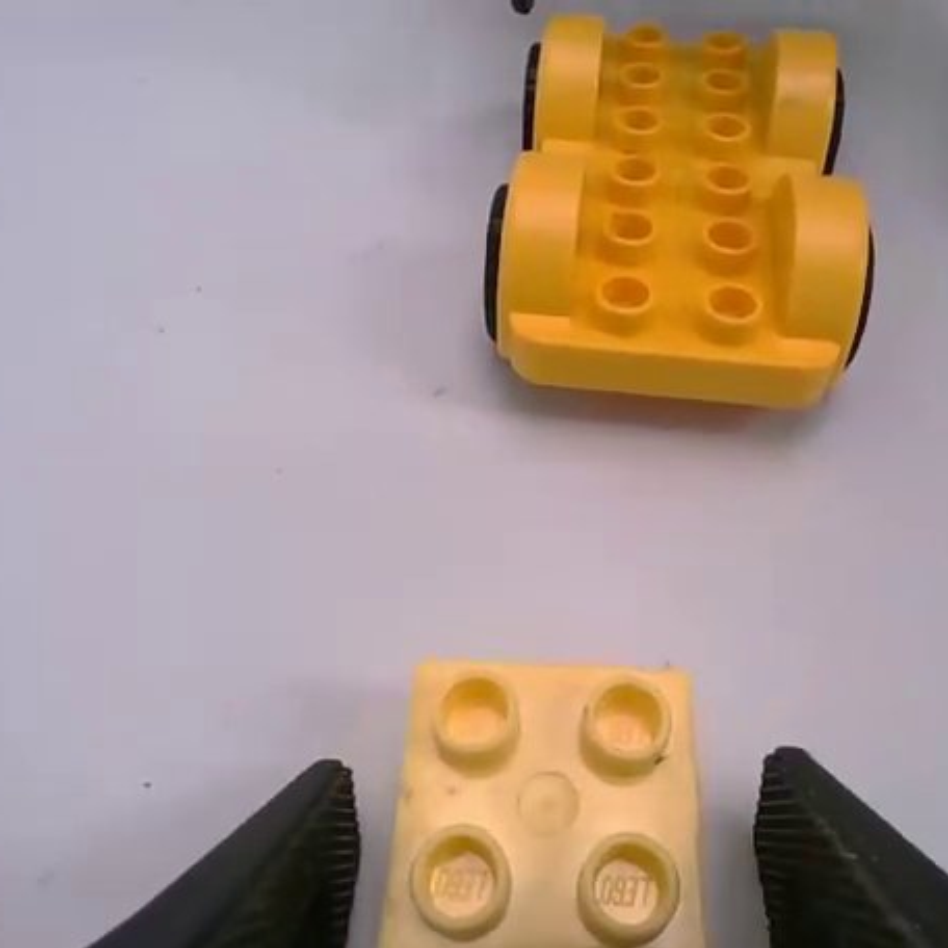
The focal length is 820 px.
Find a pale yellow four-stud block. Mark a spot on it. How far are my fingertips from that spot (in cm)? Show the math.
Where the fingertips would meet: at (558, 801), depth ≈ 9.5 cm
Pale yellow four-stud block: at (549, 799), depth ≈ 8.3 cm
Forward = object depth − fingertip depth = 8.3 − 9.5 = -1.2 cm
Right of the fingertips ≈ -0.1 cm
Down from the fingertips ≈ -0.4 cm
Distance = √(forward² + right² + down²) = √((-1.2)² + (-0.1)² + (-0.4)²) = 1.3 cm
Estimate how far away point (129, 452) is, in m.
0.132
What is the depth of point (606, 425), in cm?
13.9
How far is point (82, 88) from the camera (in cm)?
19.0
